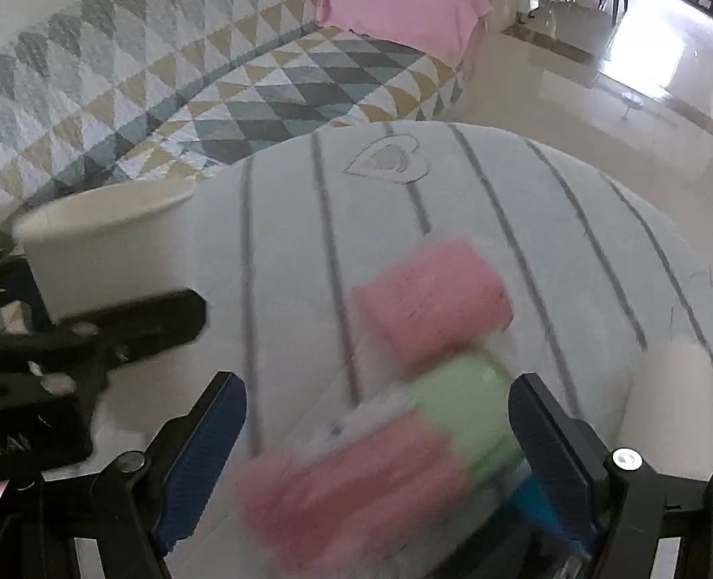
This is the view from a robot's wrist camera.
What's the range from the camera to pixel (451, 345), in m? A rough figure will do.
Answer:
Around 0.20 metres
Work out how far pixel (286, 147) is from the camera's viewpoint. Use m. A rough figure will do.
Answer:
Around 0.35 metres
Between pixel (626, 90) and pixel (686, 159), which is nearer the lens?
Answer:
Pixel (686, 159)
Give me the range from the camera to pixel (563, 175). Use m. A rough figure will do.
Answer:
Around 0.31 metres
